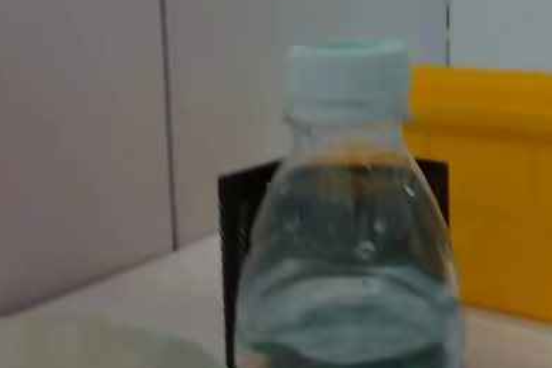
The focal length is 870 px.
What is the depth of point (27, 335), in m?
0.348
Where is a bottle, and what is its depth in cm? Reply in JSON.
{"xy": [353, 330], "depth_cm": 20.3}
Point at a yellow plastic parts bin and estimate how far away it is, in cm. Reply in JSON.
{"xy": [532, 144], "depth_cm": 44.3}
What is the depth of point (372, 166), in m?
0.213
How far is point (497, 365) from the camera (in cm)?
42.2
